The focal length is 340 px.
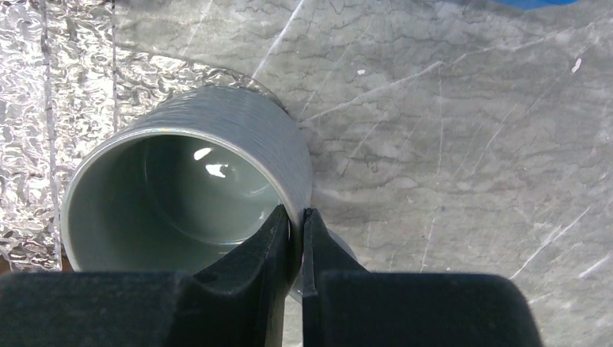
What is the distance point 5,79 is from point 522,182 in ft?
1.045

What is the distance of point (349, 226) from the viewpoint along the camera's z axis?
0.231 metres

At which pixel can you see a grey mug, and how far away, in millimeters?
(182,180), 206 millimeters

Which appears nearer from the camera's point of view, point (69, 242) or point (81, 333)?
point (81, 333)

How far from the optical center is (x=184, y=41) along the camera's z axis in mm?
189

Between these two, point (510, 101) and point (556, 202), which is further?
point (556, 202)

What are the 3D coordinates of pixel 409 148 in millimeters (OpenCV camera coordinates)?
(65, -16, 214)

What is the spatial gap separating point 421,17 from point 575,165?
143 mm

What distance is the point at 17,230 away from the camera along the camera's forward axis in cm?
22.3

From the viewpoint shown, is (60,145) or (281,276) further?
(60,145)

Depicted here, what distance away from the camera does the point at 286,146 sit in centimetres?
15.8

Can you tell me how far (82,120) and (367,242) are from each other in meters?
0.193

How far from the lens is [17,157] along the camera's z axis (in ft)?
0.677

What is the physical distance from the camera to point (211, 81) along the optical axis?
0.643 feet

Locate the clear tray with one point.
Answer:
[16, 101]

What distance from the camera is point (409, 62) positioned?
0.197 m

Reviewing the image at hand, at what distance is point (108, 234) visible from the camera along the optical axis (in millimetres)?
151

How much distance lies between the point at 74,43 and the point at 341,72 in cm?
14.8

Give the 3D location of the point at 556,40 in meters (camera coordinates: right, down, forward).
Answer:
(0.145, -0.078, 0.195)
